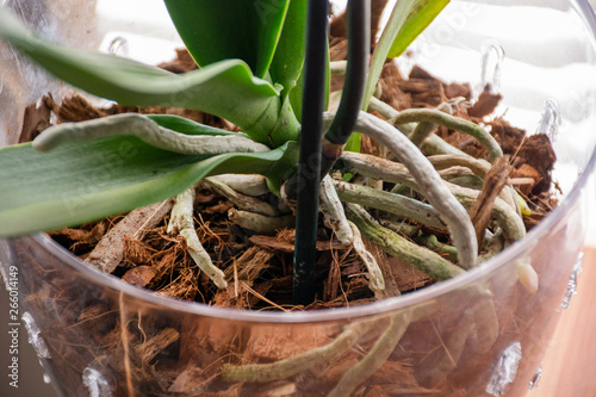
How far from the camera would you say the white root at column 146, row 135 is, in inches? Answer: 8.5
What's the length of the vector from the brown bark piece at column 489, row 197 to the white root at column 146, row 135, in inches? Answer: 3.8
